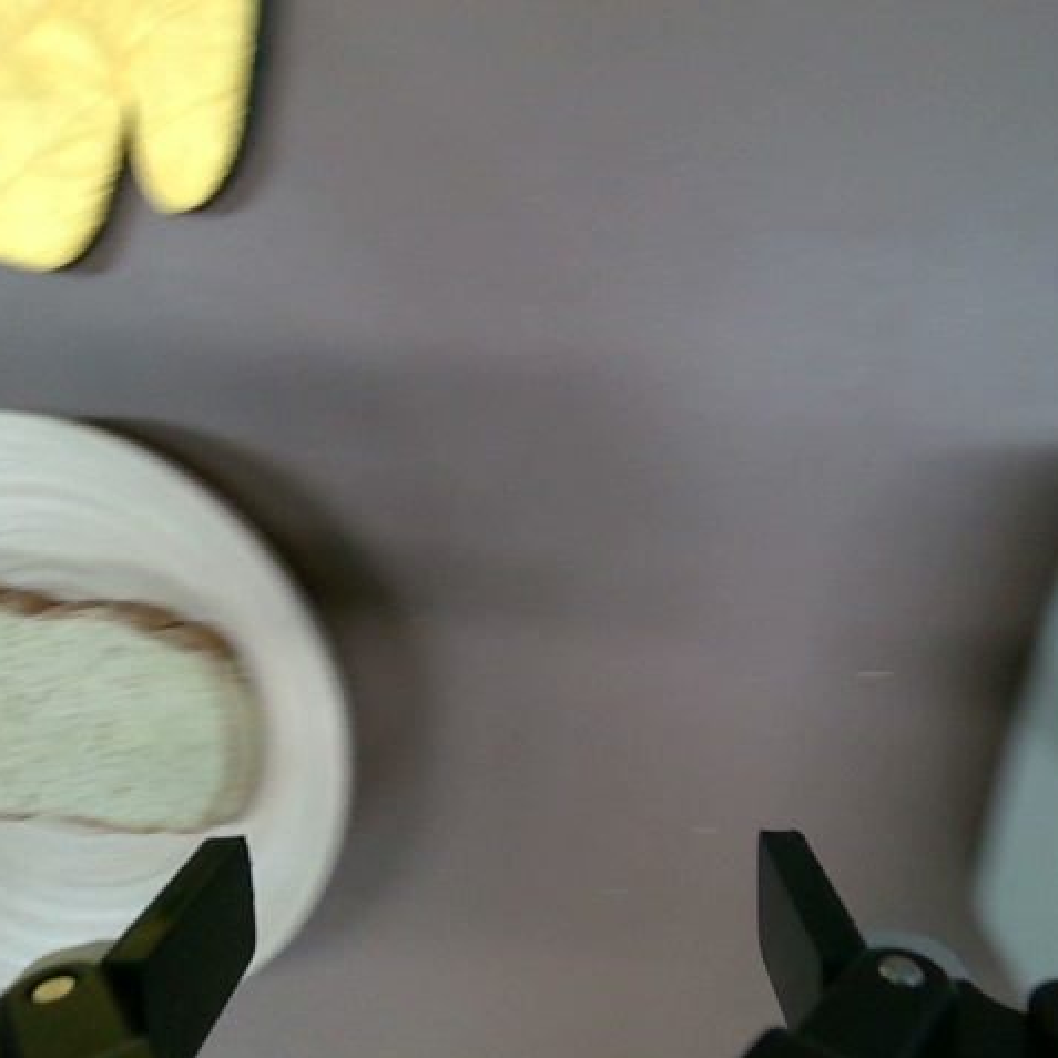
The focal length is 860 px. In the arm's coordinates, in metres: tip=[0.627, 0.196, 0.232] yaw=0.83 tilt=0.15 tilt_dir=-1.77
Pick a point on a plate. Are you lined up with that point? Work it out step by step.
Plate: pixel (52, 504)
Going straight down, the gripper lands at: (597, 568)
Gap right in the picture ≈ -0.248 m
Gap up in the picture ≈ 0.033 m
Picture right, in the arm's axes = (cos(yaw), sin(yaw)) = (cos(0.83), sin(0.83)) = (0.675, 0.738)
Picture up, in the arm's axes = (-sin(yaw), cos(yaw)) = (-0.738, 0.675)
Move = gap right × picture right + gap up × picture up = -0.248 × (0.675, 0.738) + 0.033 × (-0.738, 0.675) = (-0.192, -0.161) m
Target = tip + move = (0.627, 0.196) + (-0.192, -0.161) = (0.435, 0.035) m
Distance to move = √((-0.192)² + (-0.161)²) = 0.251 m
Lined up (within 0.02 m)? 0.251 ≥ 0.02, so no
